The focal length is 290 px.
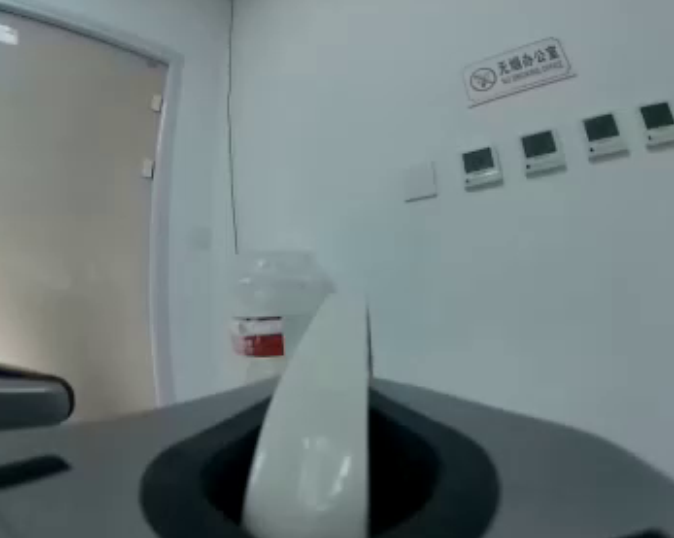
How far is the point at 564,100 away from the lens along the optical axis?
473 mm

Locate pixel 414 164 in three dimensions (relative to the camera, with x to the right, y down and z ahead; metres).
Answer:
(0.200, -0.263, 0.702)

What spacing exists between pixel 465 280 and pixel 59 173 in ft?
4.74

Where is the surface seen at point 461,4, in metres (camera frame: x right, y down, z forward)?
(0.352, -0.706, 0.578)

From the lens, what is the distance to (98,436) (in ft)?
0.17

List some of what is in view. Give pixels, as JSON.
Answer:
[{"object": "white band", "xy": [313, 414]}]

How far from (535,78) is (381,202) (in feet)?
1.59

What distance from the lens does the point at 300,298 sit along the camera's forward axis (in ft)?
2.36

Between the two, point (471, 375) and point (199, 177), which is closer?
point (471, 375)

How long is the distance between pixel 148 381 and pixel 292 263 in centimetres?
89.5

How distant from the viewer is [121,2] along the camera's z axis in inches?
35.98

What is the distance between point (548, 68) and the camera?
48.1 cm

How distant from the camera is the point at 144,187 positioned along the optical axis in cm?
110.3

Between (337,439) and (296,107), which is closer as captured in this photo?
(337,439)

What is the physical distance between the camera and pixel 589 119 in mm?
447

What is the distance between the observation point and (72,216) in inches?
35.02

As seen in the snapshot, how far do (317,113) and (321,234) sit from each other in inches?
16.46

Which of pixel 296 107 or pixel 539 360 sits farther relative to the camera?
pixel 296 107
